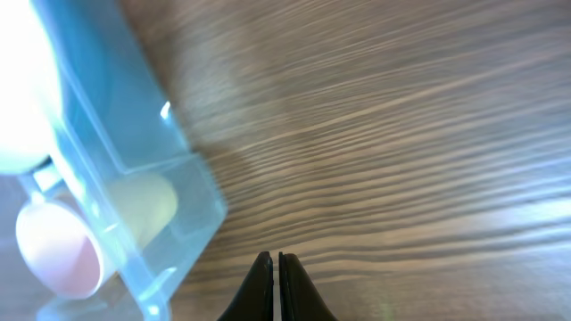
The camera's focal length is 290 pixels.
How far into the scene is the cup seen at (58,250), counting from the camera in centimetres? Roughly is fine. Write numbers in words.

twenty centimetres

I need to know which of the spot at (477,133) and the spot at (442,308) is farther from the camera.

the spot at (442,308)

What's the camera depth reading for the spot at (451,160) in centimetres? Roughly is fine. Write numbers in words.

twenty-two centimetres

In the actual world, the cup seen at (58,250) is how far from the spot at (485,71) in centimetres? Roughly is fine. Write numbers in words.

thirty-two centimetres

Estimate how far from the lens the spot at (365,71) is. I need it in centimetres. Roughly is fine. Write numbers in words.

twenty-two centimetres

